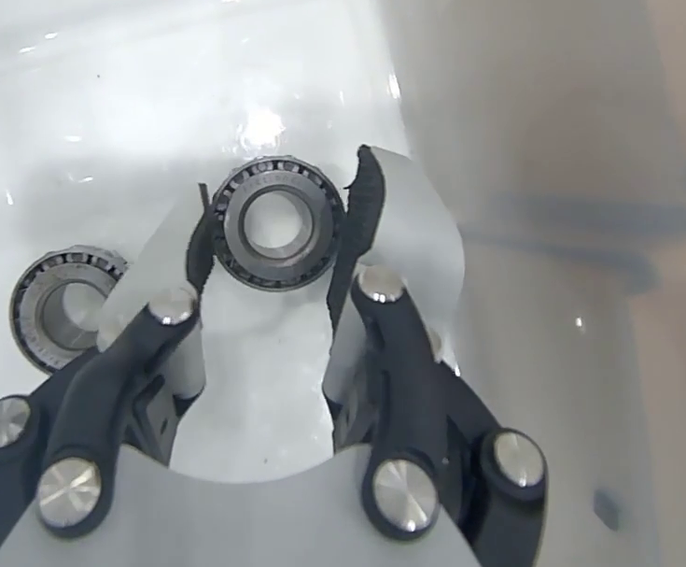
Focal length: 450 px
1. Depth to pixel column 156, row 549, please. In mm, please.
58 millimetres
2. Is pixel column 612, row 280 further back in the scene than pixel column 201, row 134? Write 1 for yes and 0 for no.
0
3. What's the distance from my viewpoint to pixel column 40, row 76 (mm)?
110 millimetres
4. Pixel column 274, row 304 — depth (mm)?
143 millimetres
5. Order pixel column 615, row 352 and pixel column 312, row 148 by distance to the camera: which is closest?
pixel column 615, row 352
